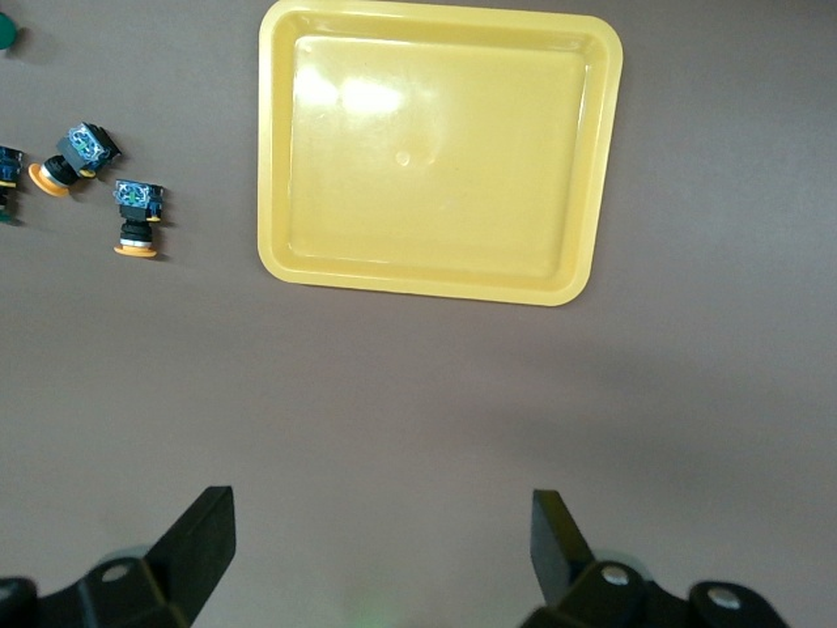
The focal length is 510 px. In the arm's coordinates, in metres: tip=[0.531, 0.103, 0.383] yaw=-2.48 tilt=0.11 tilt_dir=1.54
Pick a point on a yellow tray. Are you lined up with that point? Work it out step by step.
Yellow tray: at (434, 138)
Going straight down, the gripper lands at: (434, 299)
Error right in the image ≈ 0.001 m
Error up in the image ≈ 0.164 m
Image right, in the arm's axes = (cos(yaw), sin(yaw)) = (cos(-2.48), sin(-2.48)) = (-0.789, -0.614)
Image up, in the arm's axes = (-sin(yaw), cos(yaw)) = (0.614, -0.789)
Move = error right × image right + error up × image up = 0.001 × (-0.789, -0.614) + 0.164 × (0.614, -0.789) = (0.100, -0.130) m
Target = tip + move = (0.531, 0.103) + (0.100, -0.130) = (0.631, -0.027) m
Length of the move = √(0.100² + (-0.130)²) = 0.164 m
Lined up (within 0.02 m)? 0.164 ≥ 0.02, so no
